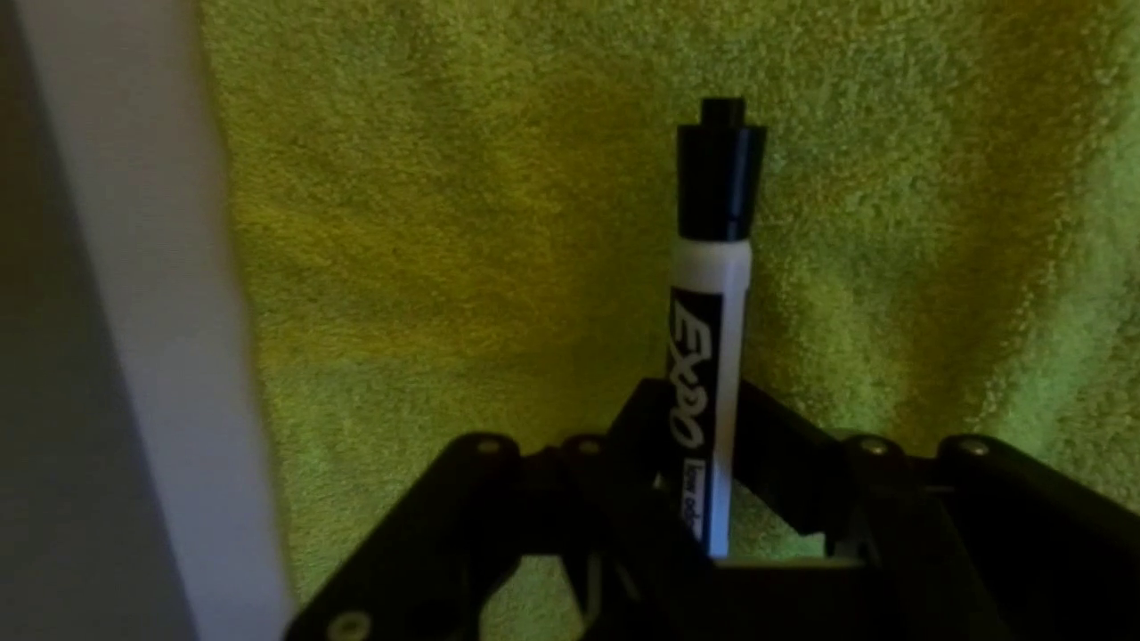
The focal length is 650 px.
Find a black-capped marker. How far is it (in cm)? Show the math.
Location: (712, 275)
Edge pixels: (669, 326), (743, 330)
Size in pixels = sqrt((743 - 669)^2 + (330 - 326)^2) = 74 px
Physical size: about 1.5 cm
Distance from the camera = focal length * physical size / size in pixels = 650 * 1.5 / 74 = 13.2 cm
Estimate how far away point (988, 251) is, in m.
0.14
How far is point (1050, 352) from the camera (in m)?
0.15
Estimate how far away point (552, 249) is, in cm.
17.4
